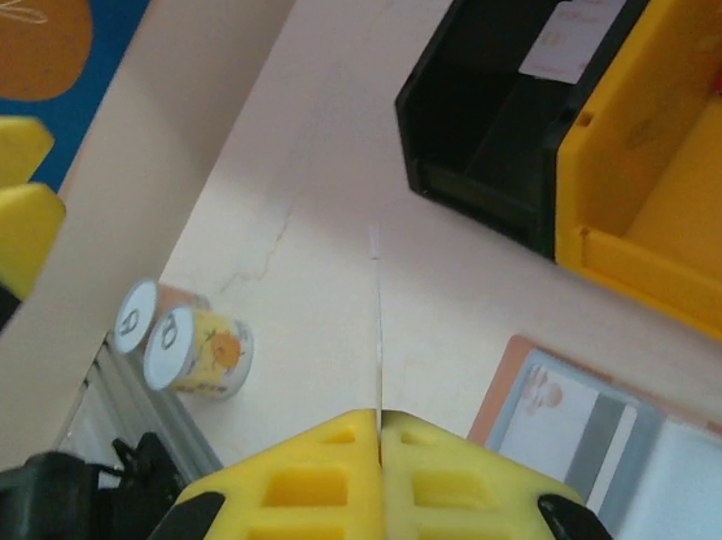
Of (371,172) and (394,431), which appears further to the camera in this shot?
(371,172)

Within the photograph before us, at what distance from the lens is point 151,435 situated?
20.66 inches

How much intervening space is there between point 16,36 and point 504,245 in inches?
21.08

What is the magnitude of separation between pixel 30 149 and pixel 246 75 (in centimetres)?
45.8

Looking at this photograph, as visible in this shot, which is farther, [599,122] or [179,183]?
[179,183]

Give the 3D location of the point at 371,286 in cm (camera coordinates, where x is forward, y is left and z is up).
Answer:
(38.3, -0.8, -1.2)

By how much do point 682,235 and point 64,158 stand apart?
1.995 feet

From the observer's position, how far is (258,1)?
0.656 m

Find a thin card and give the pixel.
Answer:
(377, 321)

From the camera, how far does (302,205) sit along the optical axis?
476mm

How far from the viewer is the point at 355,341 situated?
377 millimetres

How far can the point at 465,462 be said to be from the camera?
0.238ft

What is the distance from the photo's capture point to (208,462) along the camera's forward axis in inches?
17.75

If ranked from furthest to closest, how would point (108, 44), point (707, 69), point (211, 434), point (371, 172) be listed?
point (108, 44), point (211, 434), point (371, 172), point (707, 69)

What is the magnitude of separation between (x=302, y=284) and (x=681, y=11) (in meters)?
0.322

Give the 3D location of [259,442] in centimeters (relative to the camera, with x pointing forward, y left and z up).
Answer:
(41.5, 8.1, -13.9)

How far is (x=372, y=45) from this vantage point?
0.478m

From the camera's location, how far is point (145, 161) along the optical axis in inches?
25.02
